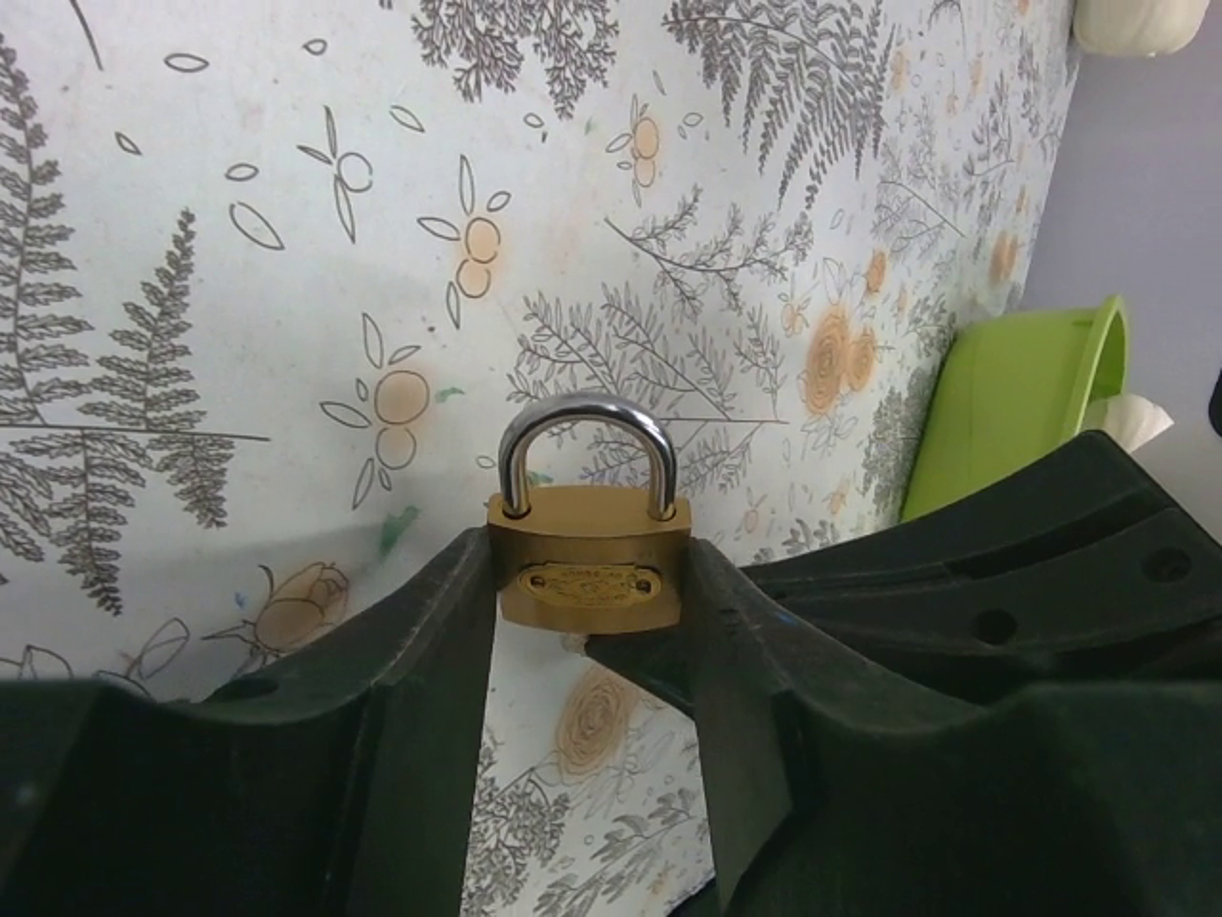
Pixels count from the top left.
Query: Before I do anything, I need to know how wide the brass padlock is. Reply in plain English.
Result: Width-wise, the brass padlock comes in at 37 millimetres.
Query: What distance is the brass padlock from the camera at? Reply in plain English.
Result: In camera coordinates, the brass padlock has a depth of 134 millimetres.
